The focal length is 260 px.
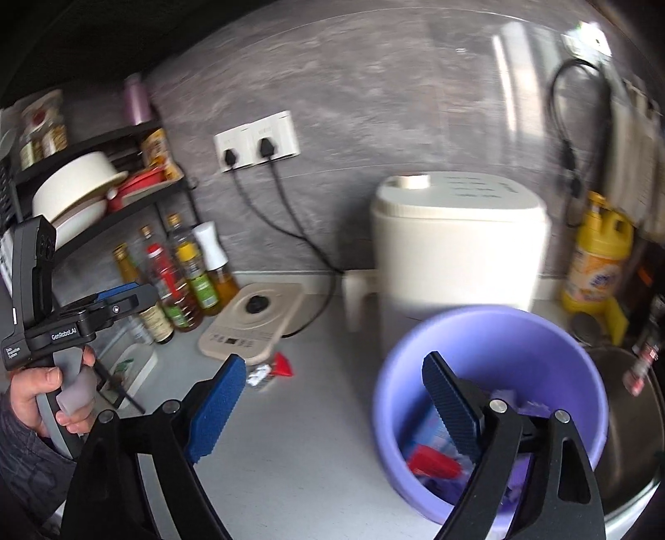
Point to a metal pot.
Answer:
(636, 416)

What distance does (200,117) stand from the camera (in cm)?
40.6

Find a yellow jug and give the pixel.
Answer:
(599, 258)

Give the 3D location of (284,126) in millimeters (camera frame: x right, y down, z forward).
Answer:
(-84, -280, 385)

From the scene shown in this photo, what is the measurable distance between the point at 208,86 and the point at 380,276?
1.680 feet

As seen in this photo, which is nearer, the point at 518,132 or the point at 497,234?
the point at 497,234

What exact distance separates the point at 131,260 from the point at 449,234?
58.5cm

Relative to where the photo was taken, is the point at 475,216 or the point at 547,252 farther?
the point at 547,252

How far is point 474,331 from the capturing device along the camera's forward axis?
0.215 meters

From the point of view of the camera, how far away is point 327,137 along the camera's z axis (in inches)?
15.23

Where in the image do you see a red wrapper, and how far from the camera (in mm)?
[432, 461], 162 mm

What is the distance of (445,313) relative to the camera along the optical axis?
21.7 cm

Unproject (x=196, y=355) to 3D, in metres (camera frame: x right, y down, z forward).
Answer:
(-0.280, 0.146, 0.459)

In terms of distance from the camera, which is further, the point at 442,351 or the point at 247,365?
the point at 247,365

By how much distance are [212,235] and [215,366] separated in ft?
0.899

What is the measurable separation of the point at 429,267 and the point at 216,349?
0.394 meters

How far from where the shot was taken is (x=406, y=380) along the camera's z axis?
0.195m

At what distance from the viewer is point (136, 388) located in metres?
0.384

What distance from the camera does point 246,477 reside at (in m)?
0.248

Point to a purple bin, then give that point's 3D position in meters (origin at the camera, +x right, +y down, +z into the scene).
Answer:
(491, 328), at (0.153, 0.043, 0.210)

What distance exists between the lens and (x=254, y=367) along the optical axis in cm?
40.6
